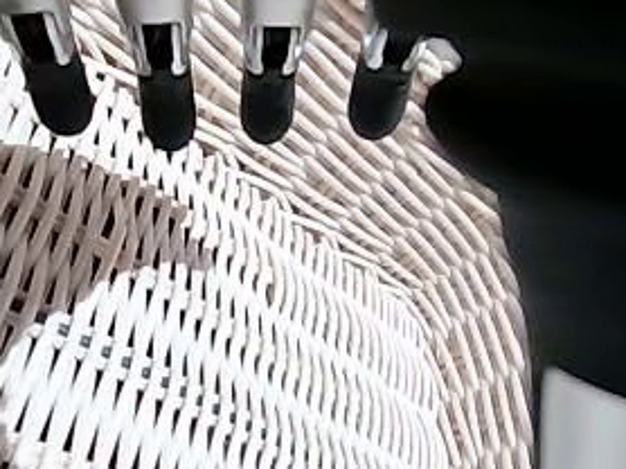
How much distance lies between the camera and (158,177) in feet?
0.62

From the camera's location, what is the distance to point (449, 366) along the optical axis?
259mm

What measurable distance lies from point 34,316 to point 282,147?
0.11 m

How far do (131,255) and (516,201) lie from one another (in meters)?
0.12

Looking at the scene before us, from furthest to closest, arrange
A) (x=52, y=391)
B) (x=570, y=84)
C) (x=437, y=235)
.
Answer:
(x=437, y=235)
(x=52, y=391)
(x=570, y=84)

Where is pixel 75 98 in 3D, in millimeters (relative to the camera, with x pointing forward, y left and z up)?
(128, 43, 25)

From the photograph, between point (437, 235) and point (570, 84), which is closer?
point (570, 84)

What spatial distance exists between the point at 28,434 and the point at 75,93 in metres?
0.06

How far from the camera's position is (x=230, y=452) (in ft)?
0.52

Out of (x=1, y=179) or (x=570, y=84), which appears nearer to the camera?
(x=570, y=84)

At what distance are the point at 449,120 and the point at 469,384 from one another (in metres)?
0.20

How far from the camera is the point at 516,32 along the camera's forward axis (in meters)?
0.06

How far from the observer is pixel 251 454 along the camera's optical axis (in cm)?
16.4

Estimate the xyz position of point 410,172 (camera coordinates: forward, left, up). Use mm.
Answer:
(244, -30, 19)

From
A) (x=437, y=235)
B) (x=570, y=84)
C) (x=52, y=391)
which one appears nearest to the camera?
(x=570, y=84)

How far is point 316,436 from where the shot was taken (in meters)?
0.19

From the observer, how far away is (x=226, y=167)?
218mm

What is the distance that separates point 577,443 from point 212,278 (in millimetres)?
126

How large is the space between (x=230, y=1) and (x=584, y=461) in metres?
0.16

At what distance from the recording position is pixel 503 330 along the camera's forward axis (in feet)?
0.86

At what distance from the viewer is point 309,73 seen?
0.708 ft

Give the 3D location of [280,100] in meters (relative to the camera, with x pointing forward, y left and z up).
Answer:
(0.150, 0.007, 0.027)

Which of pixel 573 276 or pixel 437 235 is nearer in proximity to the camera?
pixel 573 276
